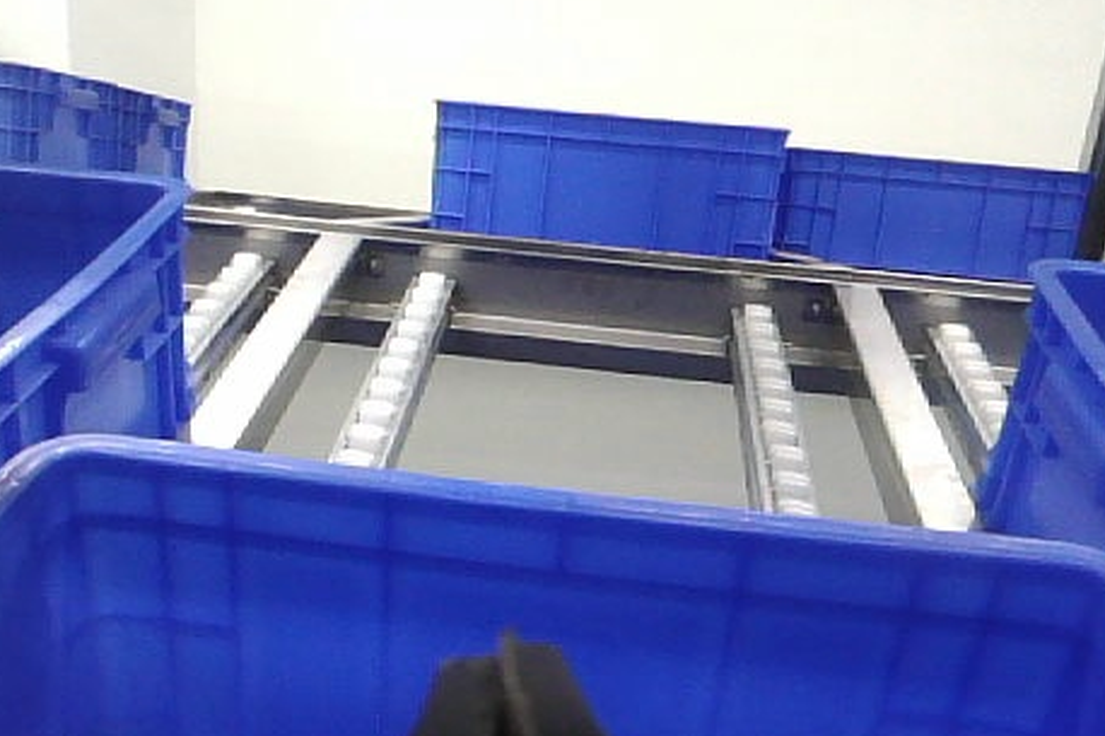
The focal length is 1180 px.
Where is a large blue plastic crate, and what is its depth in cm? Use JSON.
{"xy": [519, 172], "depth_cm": 139.0}
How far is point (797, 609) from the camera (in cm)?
45.2
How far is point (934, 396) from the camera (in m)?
0.969
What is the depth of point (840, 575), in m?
0.443
